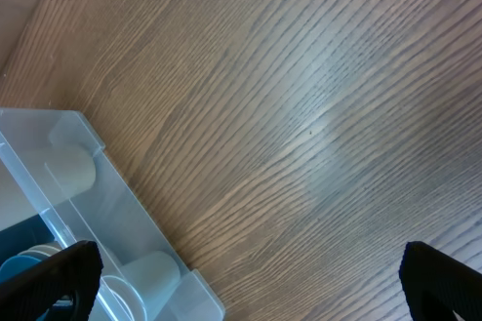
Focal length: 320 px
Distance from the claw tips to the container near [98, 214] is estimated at 0.352 metres.
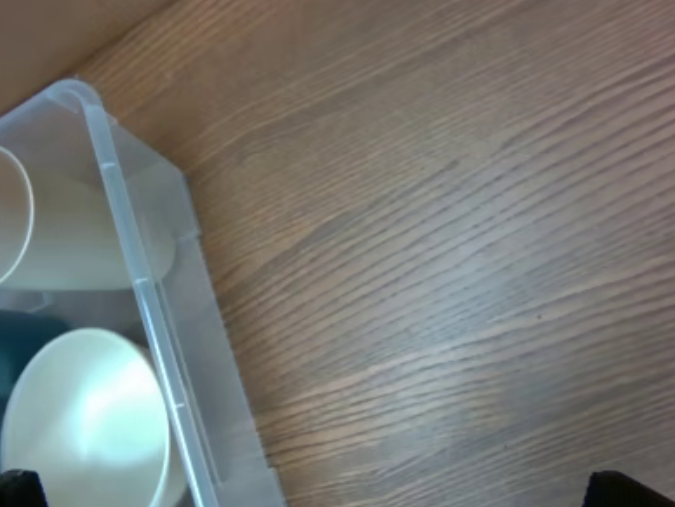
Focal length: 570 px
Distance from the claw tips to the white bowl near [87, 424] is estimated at 0.430 metres.
